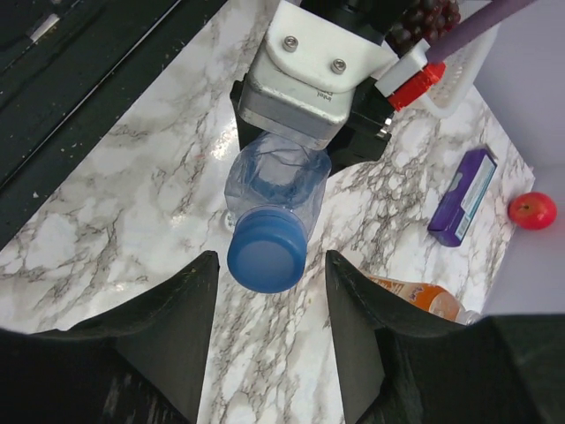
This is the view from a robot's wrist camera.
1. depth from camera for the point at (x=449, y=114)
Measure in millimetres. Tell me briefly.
About 478mm from the camera.
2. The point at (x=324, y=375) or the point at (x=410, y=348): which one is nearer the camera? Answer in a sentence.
The point at (x=410, y=348) is nearer.
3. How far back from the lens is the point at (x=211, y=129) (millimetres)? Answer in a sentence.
I'd say 423mm.
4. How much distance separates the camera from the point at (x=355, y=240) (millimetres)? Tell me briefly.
Around 531mm.
